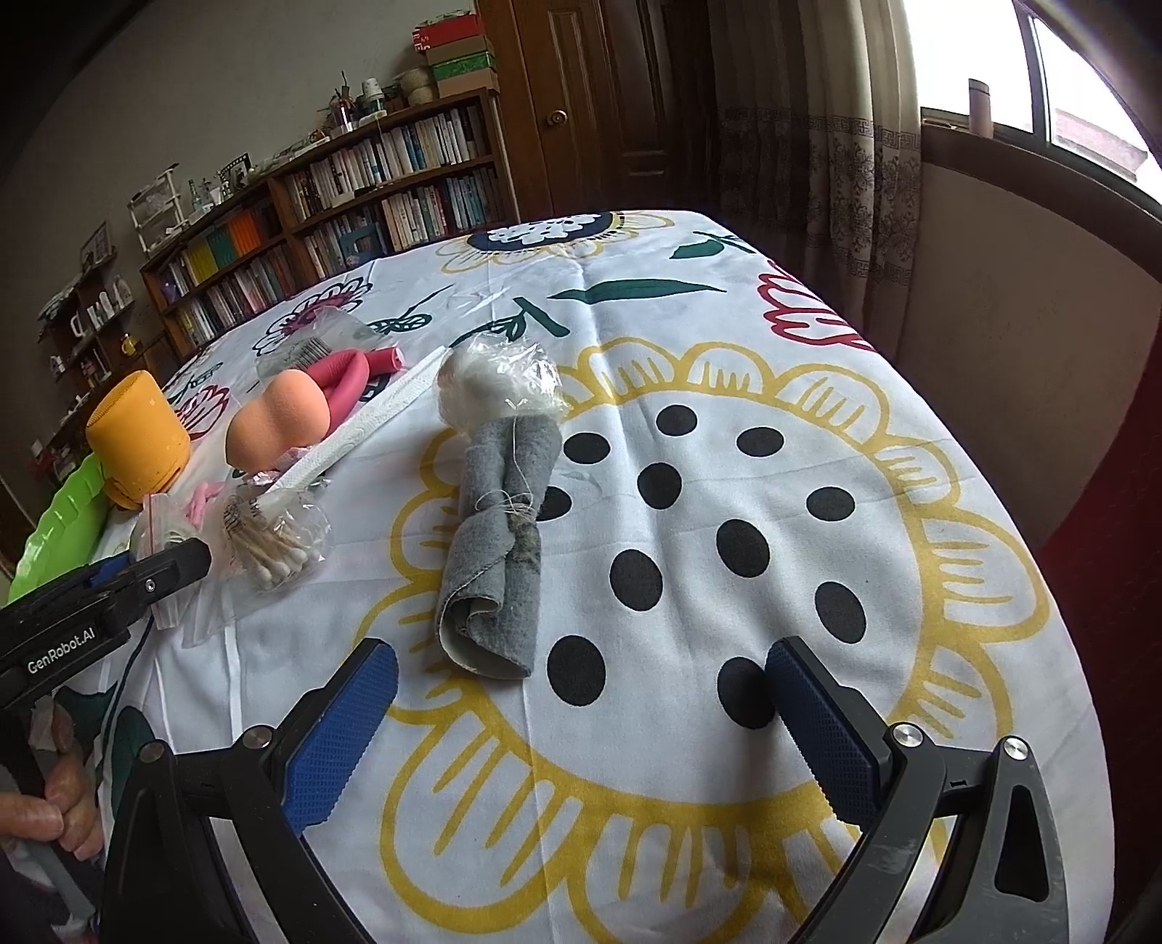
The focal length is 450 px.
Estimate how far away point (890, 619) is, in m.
0.108
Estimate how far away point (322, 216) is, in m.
1.117
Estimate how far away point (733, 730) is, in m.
0.100
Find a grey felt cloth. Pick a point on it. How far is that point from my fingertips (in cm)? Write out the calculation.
Where the fingertips would meet: at (588, 634), depth: about 12.9 cm
Grey felt cloth: at (490, 591), depth: about 11.1 cm
Ahead = object depth - fingertip depth = 11.1 - 12.9 = -1.8 cm
Right of the fingertips: about -2.5 cm
Down from the fingertips: about -1.6 cm
Total distance = sqrt(ahead^2 + right^2 + down^2) = sqrt((-1.8)^2 + (-2.5)^2 + (-1.6)^2) = 3.5 cm
